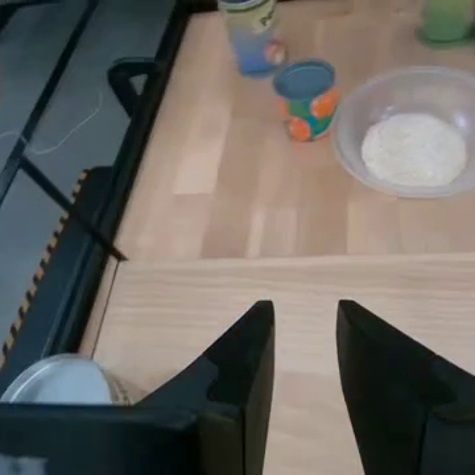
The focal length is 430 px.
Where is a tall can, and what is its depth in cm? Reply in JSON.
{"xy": [257, 48], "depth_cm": 50.6}
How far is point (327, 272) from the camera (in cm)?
33.2
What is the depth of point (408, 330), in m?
0.296
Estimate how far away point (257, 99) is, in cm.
52.2
